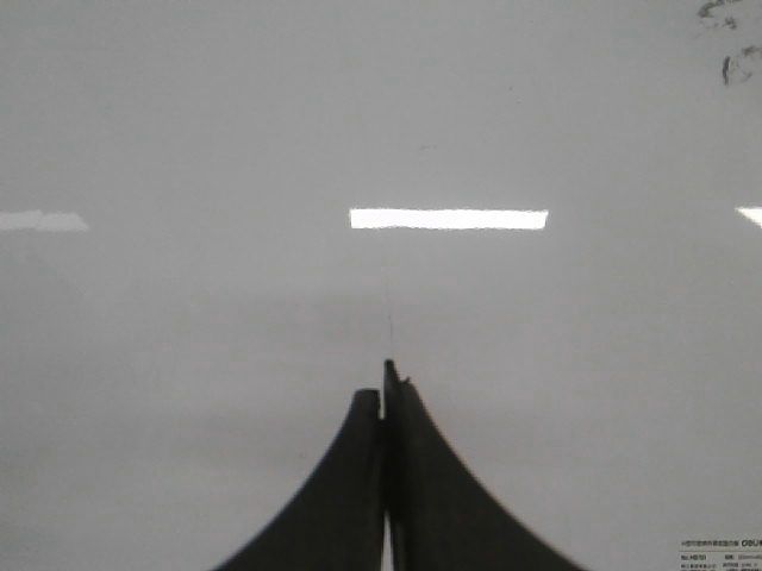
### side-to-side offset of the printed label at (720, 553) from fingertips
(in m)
Right by 0.163 m

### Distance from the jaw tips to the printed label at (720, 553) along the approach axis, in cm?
12.4 cm

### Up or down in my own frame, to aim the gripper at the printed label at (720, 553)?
Down

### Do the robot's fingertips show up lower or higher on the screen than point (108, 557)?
Higher

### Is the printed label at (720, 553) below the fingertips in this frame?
Yes

